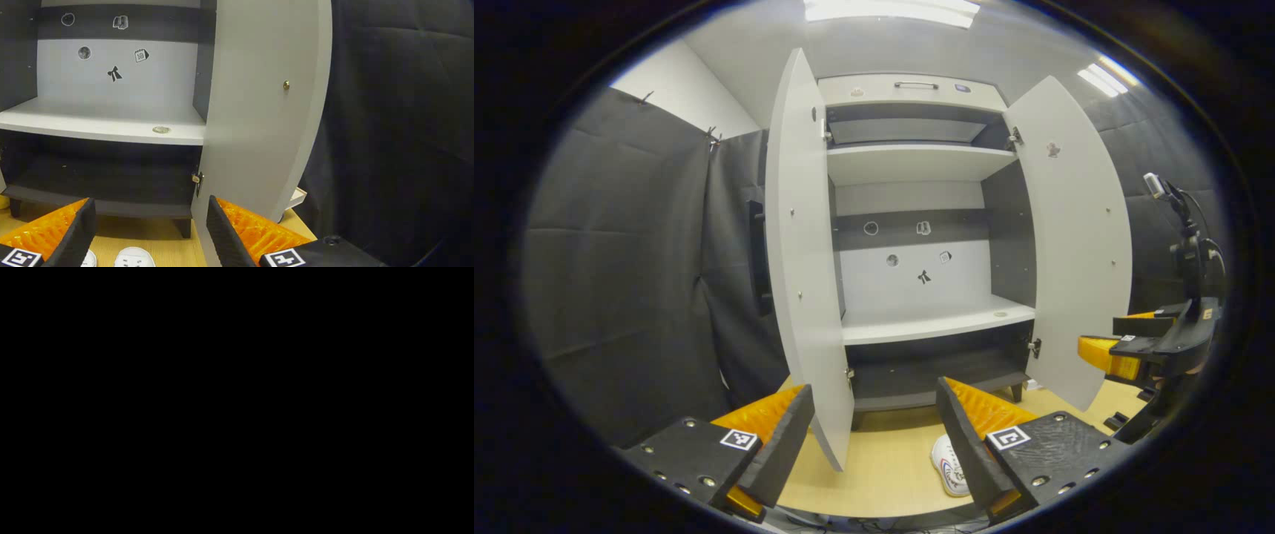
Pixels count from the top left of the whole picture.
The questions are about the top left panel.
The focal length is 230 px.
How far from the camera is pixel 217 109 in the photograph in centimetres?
35.2

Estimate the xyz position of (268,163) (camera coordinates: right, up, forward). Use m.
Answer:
(0.031, -0.031, 0.213)

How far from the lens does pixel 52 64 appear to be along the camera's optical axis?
463 mm

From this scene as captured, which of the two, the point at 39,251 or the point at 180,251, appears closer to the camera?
the point at 39,251

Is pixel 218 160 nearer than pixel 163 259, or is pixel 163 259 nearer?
pixel 218 160

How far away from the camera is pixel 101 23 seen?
1.559 feet

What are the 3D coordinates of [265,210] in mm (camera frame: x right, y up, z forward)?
(32, -82, 209)

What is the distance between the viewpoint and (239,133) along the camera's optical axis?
27.6cm

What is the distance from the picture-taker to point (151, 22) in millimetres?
531

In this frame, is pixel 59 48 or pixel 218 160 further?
pixel 59 48

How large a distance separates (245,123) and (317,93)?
0.117m

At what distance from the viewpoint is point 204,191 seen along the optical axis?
1.283 feet

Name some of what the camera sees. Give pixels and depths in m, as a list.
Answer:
- shoe cabinet (116, 126): 0.392 m

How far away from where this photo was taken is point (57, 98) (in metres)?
0.502

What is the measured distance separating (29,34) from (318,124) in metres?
0.685

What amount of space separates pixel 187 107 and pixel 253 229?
0.567m

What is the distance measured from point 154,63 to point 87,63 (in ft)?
0.654

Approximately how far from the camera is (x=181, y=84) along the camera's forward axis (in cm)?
63.6
